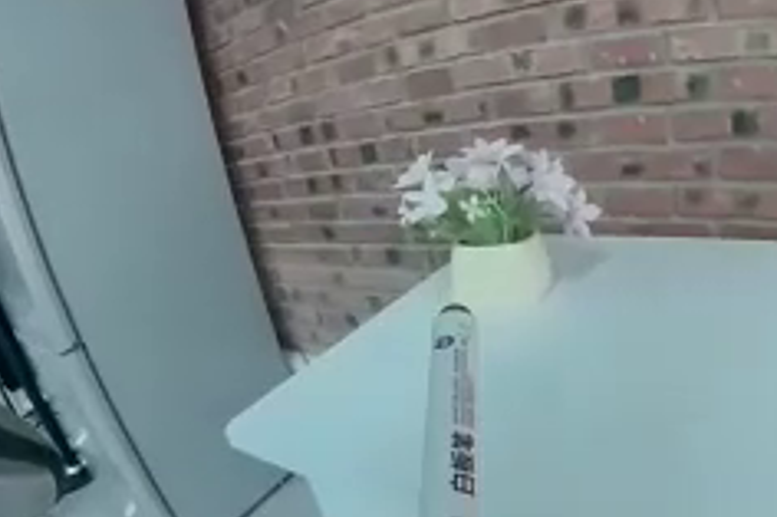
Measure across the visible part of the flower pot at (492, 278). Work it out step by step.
Physical size ≈ 12.4 cm
Edges: (453, 280), (551, 267)
Apparent size = √((551 - 453)² + (280 - 267)²) = 99 px
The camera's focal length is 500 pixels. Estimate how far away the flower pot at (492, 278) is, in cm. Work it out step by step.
Depth = focal length · physical size / apparent size = 500 · 12.4 / 99 = 62.6 cm
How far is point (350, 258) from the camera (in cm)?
121.3
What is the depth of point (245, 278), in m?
1.322
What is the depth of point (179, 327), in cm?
115.4
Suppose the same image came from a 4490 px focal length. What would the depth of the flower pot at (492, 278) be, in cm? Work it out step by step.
Depth = focal length · physical size / apparent size = 4490 · 12.4 / 99 = 562.4 cm
